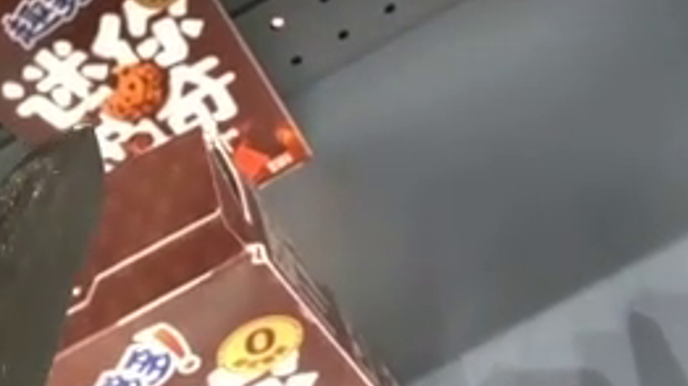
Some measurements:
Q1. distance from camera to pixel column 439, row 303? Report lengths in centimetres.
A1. Roughly 32.9 centimetres from the viewpoint.

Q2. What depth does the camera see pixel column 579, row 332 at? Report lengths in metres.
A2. Close to 0.305 metres.

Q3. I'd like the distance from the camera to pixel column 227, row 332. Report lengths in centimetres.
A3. It's roughly 19.0 centimetres from the lens.

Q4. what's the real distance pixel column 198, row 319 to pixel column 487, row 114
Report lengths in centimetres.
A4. It's about 22.1 centimetres.

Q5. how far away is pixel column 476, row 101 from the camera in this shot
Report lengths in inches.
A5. Around 15.0 inches.

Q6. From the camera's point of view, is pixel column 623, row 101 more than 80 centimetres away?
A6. no

